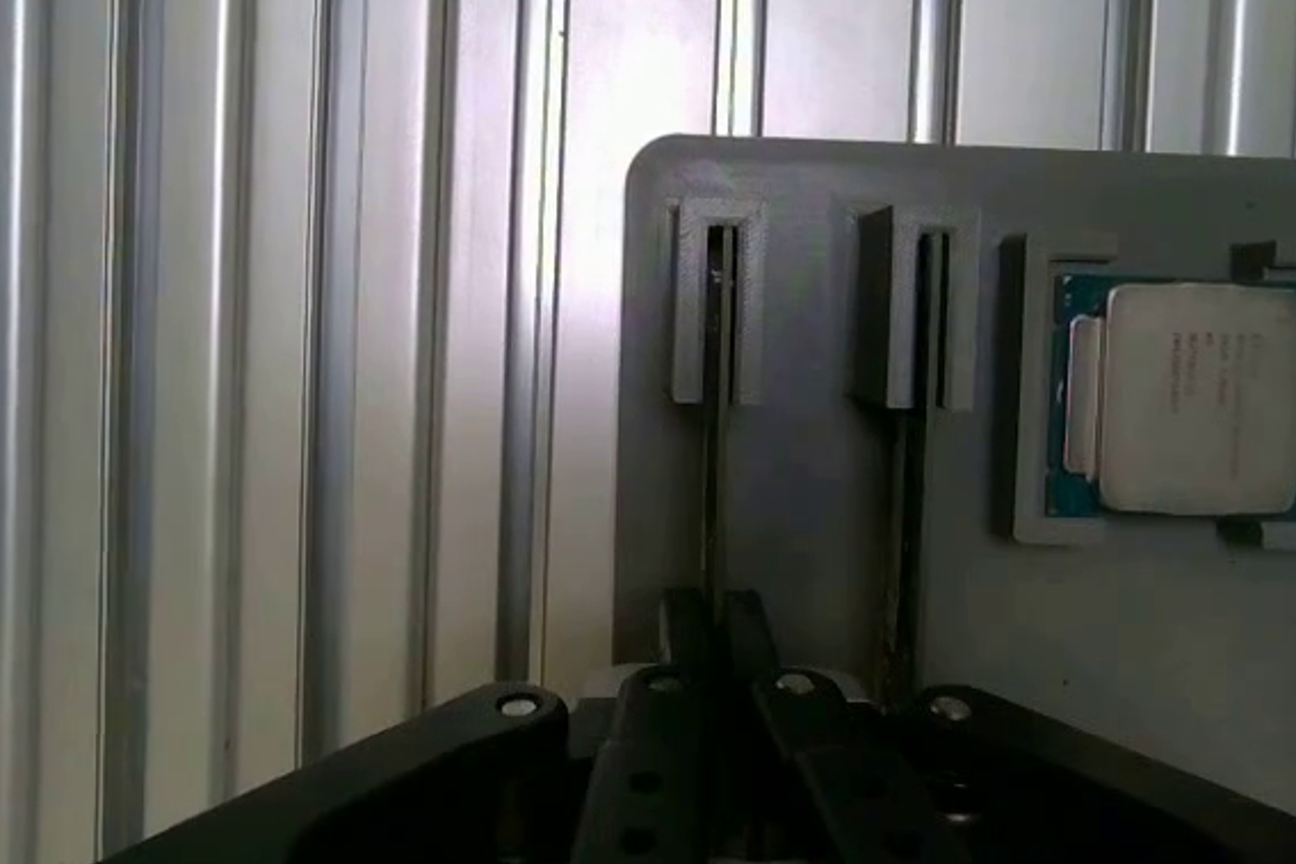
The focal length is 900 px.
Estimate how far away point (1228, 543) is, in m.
0.176
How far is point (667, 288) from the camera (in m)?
0.172
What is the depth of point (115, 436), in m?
0.180
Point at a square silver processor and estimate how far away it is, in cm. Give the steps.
Pixel: (1199, 418)
Opposite edges: (1189, 513), (1203, 283)
Size in pixels = sqrt((1203 - 1189)^2 + (513 - 283)^2) = 230 px
Physical size ≈ 4.2 cm
Distance = focal length * physical size / size in pixels = 900 * 4.2 / 230 = 16.4 cm
